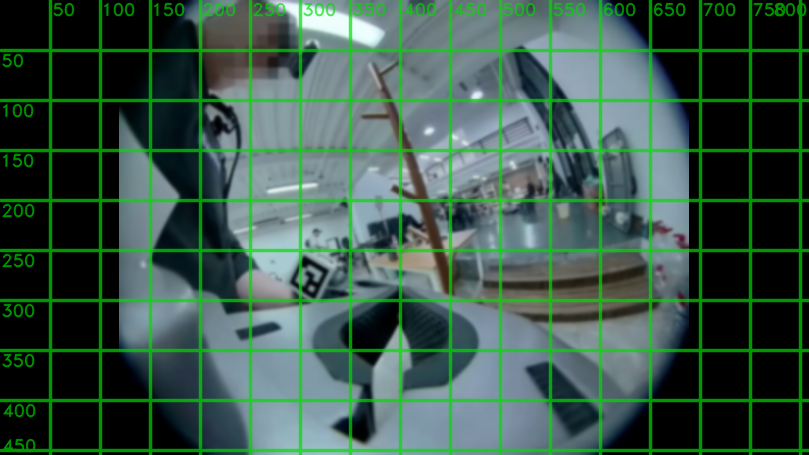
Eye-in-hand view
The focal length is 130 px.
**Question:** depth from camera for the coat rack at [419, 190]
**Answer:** 339 mm.

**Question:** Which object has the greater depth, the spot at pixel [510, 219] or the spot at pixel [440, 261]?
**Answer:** The spot at pixel [510, 219].

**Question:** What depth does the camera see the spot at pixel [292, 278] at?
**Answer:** 164 mm.

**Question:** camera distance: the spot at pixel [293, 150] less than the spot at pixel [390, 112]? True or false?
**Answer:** False.

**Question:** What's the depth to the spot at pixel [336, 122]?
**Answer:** 1691 mm.

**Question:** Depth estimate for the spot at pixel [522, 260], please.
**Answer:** 1240 mm.

